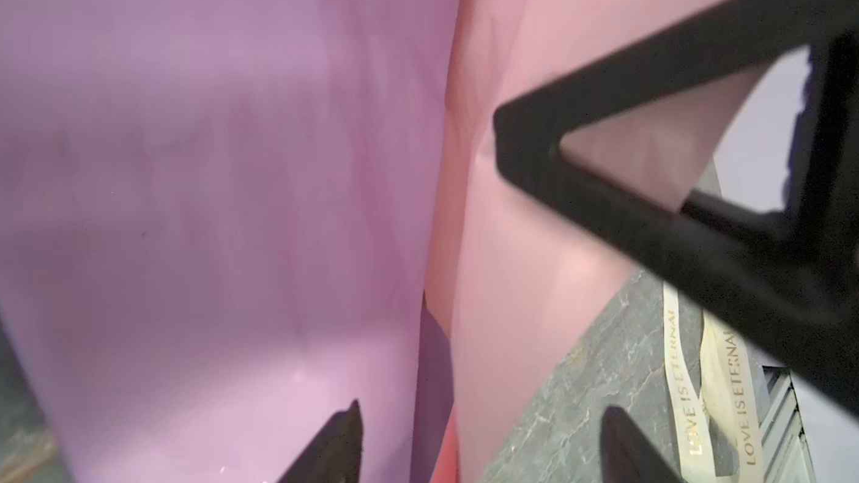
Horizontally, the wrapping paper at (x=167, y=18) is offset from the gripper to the left.
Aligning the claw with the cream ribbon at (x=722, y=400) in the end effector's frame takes 23.7cm to the right and 24.2cm down.
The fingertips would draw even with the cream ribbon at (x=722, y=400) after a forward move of 20.2cm.
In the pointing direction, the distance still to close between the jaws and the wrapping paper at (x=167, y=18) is 8.8cm.
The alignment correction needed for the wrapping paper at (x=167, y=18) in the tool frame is 9.9cm to the left and 7.7cm up.
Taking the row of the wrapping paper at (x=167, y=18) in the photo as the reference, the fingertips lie below it.
